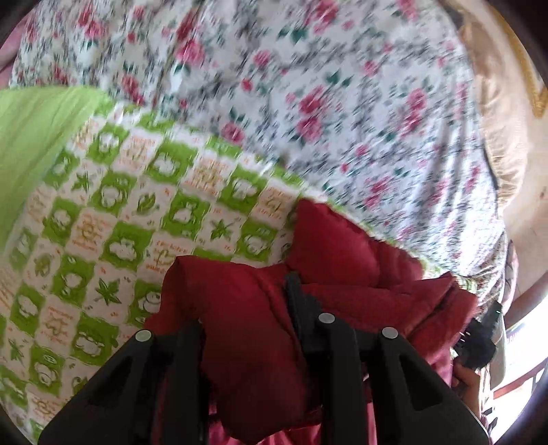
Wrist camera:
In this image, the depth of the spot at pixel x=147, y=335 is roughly 7cm.
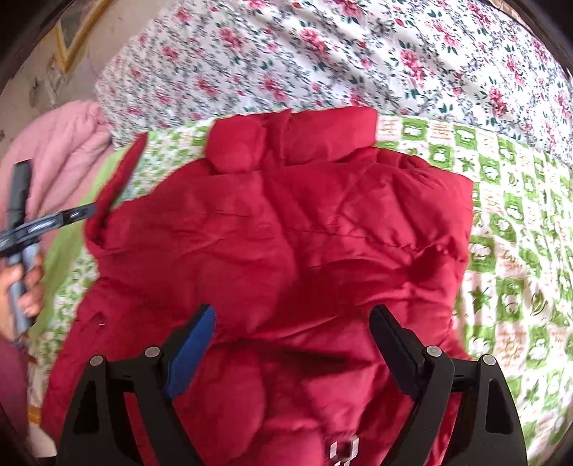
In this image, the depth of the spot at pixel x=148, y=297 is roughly 18cm.
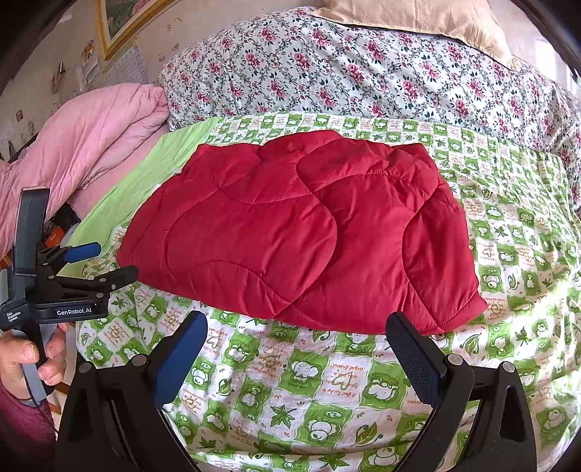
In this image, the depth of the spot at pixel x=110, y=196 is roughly 57cm.
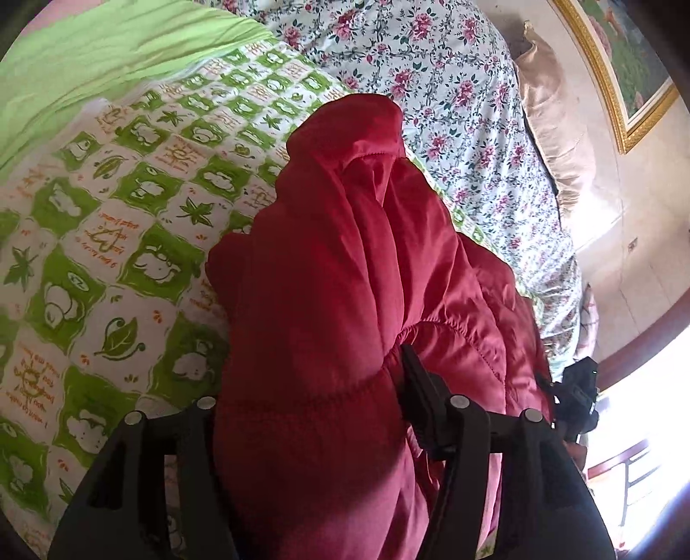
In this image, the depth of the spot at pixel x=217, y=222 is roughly 16cm.
